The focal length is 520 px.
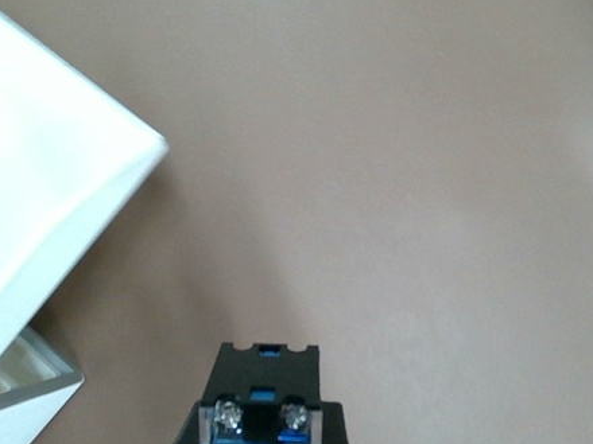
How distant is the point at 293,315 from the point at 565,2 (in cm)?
37.9

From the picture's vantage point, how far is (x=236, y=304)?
0.458 m

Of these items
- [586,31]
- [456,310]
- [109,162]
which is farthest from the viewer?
[586,31]

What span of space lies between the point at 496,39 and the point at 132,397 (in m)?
0.459

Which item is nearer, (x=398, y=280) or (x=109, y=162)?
(x=109, y=162)

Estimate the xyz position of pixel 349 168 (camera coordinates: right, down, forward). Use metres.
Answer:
(0.048, -0.047, 0.469)

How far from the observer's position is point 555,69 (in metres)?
0.471

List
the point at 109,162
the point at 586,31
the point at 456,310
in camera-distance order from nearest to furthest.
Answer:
1. the point at 109,162
2. the point at 456,310
3. the point at 586,31

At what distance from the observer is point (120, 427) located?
0.449 metres

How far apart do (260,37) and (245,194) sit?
0.490ft

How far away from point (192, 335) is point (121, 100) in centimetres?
22.8

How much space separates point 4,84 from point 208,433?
0.311m

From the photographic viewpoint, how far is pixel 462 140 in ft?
1.532

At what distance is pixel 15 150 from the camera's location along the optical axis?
34.2cm

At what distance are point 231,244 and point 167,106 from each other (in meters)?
0.142

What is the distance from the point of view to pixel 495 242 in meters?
0.452

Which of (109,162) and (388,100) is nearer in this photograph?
(109,162)

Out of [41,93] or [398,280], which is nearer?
[41,93]

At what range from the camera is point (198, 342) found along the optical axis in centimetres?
45.6

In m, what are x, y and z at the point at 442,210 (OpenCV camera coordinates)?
(0.129, -0.010, 0.459)

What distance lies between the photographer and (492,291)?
44.6cm

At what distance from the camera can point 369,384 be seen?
44.1cm

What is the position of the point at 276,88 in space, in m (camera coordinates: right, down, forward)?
(-0.018, -0.123, 0.484)
